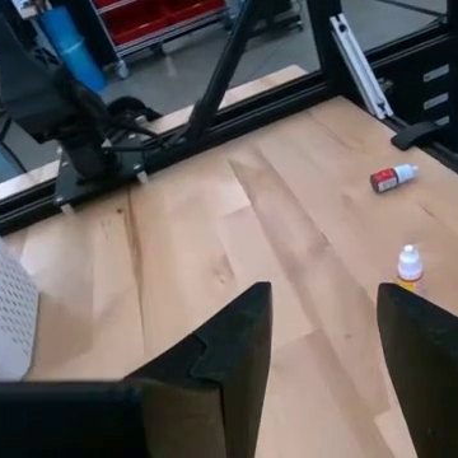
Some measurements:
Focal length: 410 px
> Which way should the end effector shift to line up with the small red-capped bottle at column 393, row 178, left or right?
(1) right (2) left
1
> Where along the depth axis is the small red-capped bottle at column 393, row 178, counting from the camera?
(1) 0.755 m (2) 0.414 m
2
